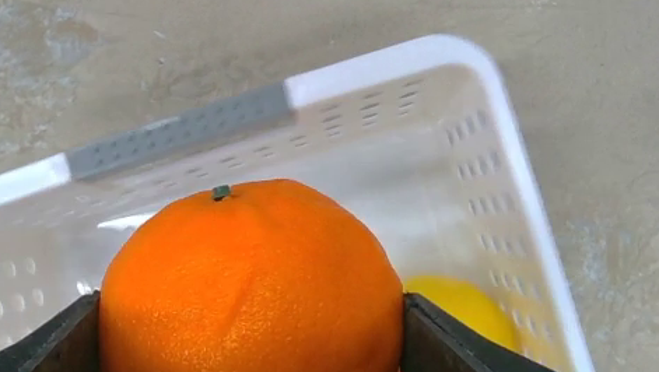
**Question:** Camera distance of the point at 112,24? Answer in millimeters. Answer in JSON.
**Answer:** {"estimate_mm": 287}

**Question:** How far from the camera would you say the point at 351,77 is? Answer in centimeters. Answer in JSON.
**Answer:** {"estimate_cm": 19.8}

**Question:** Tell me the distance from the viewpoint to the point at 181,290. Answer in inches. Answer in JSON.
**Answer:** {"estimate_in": 4.6}

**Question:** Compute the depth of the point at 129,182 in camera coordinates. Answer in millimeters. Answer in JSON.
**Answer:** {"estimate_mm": 231}

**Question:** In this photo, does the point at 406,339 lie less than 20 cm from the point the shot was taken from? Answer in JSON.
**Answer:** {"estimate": true}

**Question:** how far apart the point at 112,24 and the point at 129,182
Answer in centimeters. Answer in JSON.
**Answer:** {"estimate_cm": 9.9}

